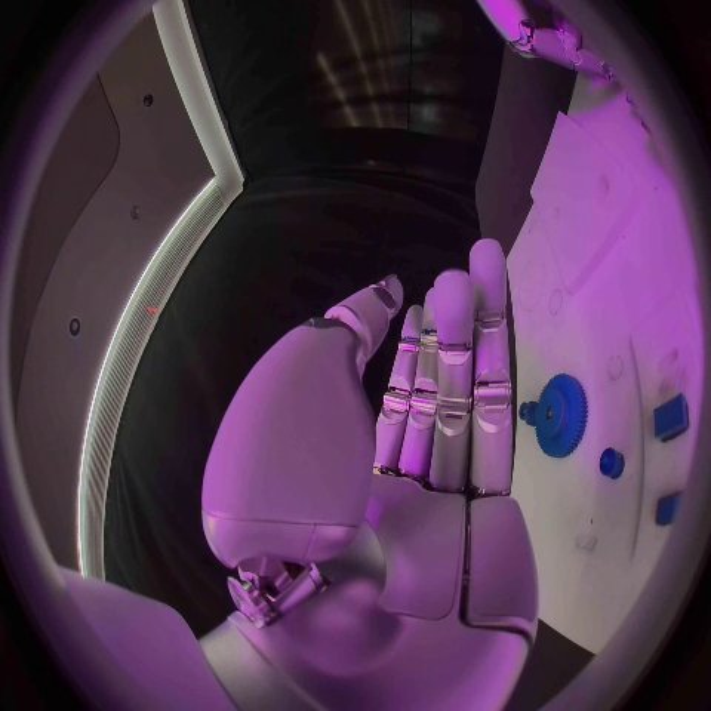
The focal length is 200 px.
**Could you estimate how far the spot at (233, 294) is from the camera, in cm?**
79.5 centimetres

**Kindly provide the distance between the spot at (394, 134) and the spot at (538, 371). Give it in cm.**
108.5 centimetres

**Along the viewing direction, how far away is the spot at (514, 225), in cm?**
26.2 centimetres

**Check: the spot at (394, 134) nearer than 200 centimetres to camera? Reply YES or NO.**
YES

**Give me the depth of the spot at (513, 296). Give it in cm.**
26.4 centimetres

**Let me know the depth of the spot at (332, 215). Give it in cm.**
85.9 centimetres

